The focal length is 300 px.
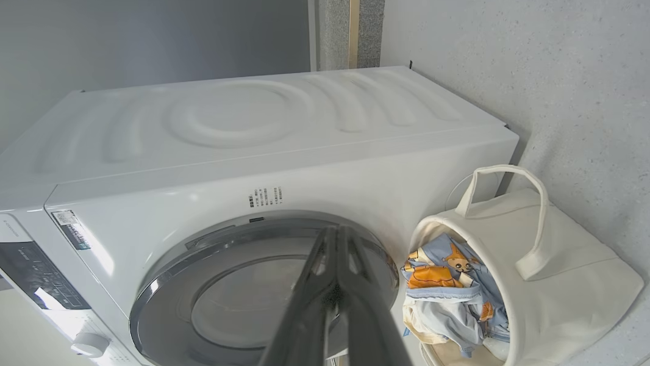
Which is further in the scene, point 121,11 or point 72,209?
point 121,11

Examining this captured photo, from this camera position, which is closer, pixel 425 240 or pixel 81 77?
pixel 425 240

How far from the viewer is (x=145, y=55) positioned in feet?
2.161

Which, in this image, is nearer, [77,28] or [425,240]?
[425,240]

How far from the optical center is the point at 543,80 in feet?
1.043

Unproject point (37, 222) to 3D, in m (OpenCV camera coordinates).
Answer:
(-0.262, 0.036, 0.272)

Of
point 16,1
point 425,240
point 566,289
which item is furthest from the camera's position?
point 16,1

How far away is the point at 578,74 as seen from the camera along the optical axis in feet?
0.920

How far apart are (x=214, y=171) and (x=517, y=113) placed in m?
0.359

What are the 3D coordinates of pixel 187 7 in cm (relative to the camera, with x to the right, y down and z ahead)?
(-28.6, -36.5, 63.2)

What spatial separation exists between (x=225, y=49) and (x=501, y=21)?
565 millimetres

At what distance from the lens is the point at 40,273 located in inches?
12.00

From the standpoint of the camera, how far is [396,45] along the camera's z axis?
2.005 ft

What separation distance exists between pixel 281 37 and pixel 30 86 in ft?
1.777

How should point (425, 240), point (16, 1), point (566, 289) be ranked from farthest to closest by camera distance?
point (16, 1)
point (425, 240)
point (566, 289)

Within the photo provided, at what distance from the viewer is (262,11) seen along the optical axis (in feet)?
2.187

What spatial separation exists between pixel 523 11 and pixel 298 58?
51.8cm

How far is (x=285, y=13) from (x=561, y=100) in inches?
23.05

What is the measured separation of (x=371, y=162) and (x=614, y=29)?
9.72 inches

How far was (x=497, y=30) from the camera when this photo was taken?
0.368 m

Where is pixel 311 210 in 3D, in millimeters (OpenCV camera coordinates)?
(-14, 29, 314)

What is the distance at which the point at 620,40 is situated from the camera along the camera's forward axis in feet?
0.787

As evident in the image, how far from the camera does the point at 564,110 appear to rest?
0.983ft
